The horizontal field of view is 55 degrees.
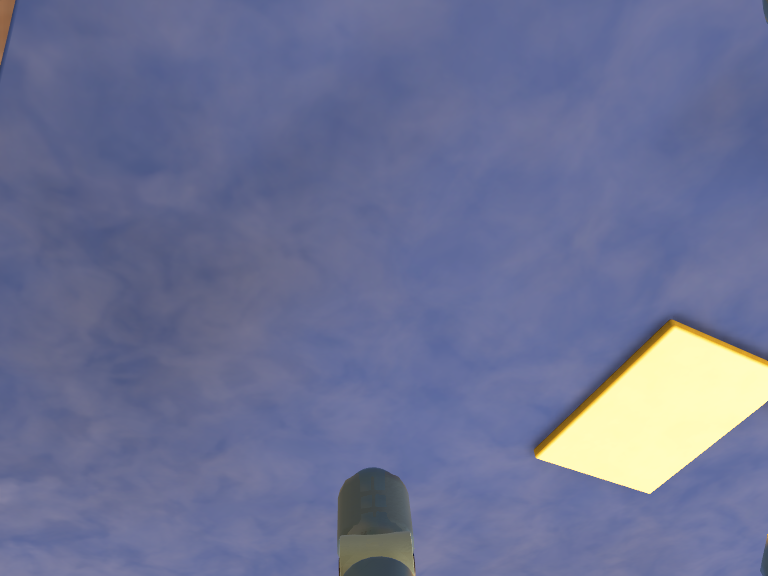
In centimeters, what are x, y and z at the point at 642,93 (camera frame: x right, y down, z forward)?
(11.3, -8.5, 31.8)

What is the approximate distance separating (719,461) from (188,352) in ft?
1.184

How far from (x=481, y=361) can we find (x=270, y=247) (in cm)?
14.2

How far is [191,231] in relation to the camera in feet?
1.151

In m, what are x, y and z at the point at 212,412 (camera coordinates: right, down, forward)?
(-0.102, 0.074, 0.436)

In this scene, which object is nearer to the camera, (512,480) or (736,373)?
(736,373)

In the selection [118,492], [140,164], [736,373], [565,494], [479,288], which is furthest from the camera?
[565,494]

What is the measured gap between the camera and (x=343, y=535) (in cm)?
16.8

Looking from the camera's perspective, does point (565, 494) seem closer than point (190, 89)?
No

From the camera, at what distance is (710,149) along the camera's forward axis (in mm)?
339

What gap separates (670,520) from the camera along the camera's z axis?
545 millimetres

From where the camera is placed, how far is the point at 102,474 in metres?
0.468

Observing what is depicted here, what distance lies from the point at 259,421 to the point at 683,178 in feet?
0.896

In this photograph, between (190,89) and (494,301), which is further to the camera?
(494,301)

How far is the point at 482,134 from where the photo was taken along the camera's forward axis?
32.7 cm

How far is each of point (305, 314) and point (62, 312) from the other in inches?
4.93

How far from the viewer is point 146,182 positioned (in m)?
0.332

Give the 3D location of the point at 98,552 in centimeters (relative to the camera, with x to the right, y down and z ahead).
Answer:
(-20.5, 19.0, 52.6)

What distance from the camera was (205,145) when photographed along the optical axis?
0.322 metres

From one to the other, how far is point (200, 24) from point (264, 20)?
25 millimetres

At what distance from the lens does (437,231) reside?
360 millimetres

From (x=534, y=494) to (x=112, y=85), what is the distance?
1.244ft

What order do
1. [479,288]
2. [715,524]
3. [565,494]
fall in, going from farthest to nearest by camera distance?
[715,524] → [565,494] → [479,288]
